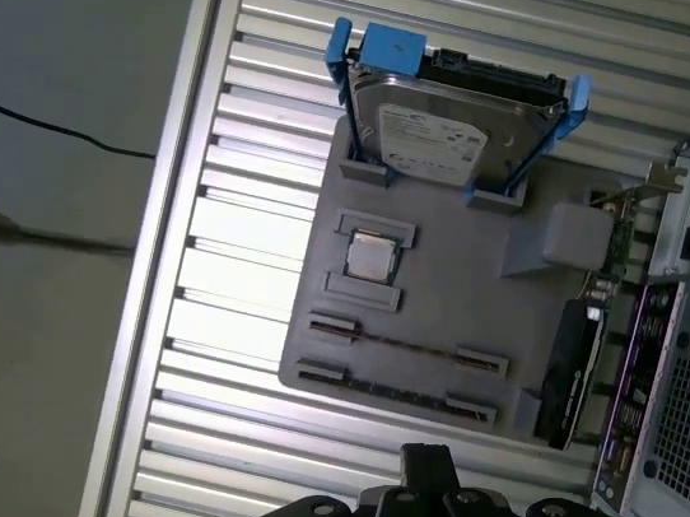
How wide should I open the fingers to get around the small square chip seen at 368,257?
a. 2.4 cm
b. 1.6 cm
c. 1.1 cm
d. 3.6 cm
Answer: d
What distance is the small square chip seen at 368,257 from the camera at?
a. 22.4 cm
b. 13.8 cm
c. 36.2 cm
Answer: c
